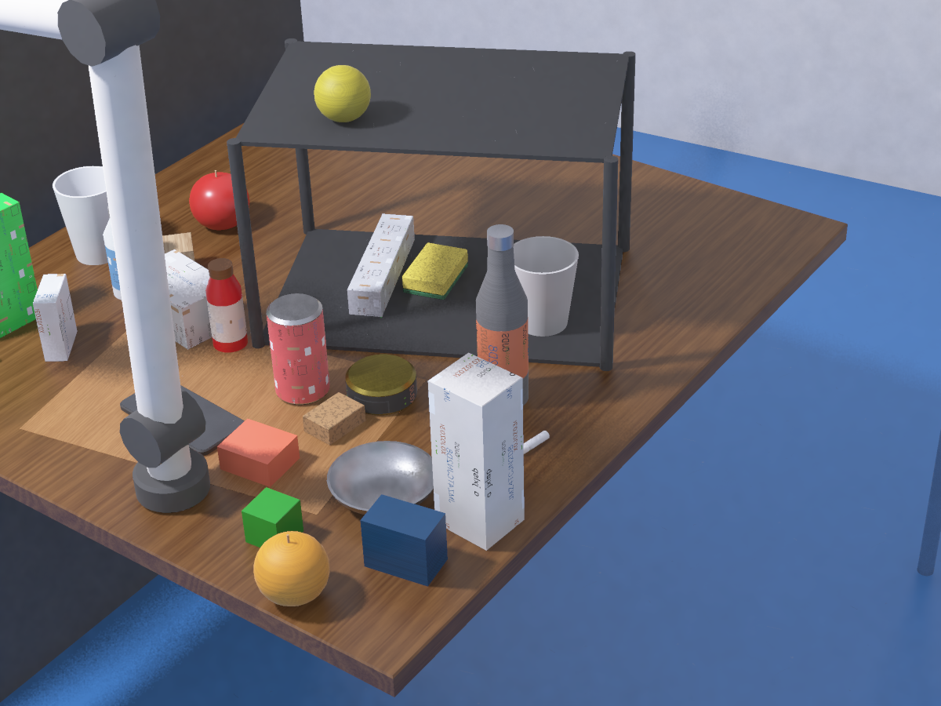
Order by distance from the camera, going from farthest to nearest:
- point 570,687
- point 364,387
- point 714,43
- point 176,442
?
point 714,43 > point 570,687 > point 364,387 > point 176,442

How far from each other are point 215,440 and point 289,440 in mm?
102

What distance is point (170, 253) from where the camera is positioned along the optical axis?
7.125ft

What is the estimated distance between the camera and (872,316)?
11.530 feet

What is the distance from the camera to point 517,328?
1914 mm

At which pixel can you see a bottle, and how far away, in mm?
(503,309), 1894 mm

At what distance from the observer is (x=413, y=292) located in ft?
7.142

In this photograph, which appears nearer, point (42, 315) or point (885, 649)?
point (42, 315)

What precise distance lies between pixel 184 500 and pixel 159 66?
0.923 meters

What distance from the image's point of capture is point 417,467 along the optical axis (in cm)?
187.1

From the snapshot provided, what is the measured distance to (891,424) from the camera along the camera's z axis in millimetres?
3207

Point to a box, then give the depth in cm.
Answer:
[334,418], 193.2 cm

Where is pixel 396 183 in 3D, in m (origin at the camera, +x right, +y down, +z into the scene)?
(-0.109, -0.249, 2.439)

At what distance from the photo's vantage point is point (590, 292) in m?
2.171

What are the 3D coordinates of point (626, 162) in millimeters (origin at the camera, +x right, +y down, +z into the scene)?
(206, -250, 2184)

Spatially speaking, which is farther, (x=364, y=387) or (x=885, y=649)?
(x=885, y=649)

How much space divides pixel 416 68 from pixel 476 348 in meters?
0.360

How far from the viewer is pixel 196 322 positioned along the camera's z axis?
2.090 meters

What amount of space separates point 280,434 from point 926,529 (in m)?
1.358
